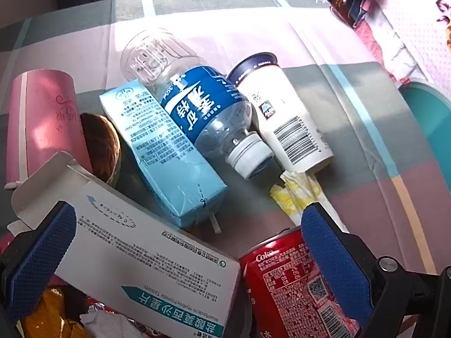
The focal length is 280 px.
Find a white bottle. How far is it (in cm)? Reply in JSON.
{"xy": [284, 115], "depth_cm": 20.8}
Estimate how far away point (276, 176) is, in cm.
22.6
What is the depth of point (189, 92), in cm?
20.3
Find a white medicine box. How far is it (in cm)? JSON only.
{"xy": [149, 264], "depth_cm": 13.1}
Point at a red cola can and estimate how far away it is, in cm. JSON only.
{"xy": [302, 300], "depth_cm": 12.5}
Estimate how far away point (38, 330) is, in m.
0.12
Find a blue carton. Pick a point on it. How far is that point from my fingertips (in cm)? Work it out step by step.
Where the fingertips would meet: at (186, 201), depth ~ 13.1 cm
Blue carton: at (163, 156), depth ~ 18.9 cm
Forward = object depth - fingertip depth = 18.9 - 13.1 = 5.8 cm
Right of the fingertips ~ -1.6 cm
Down from the fingertips ~ -1.7 cm
Total distance = sqrt(forward**2 + right**2 + down**2) = sqrt(5.8**2 + (-1.6)**2 + (-1.7)**2) = 6.3 cm
